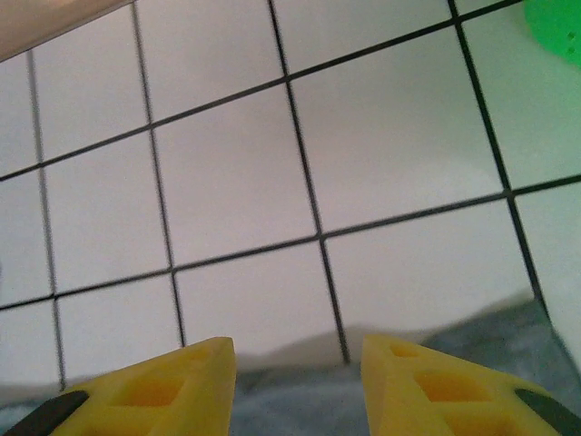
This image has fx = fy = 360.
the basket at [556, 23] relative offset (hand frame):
right by 122 mm, up by 81 mm, forward by 123 mm
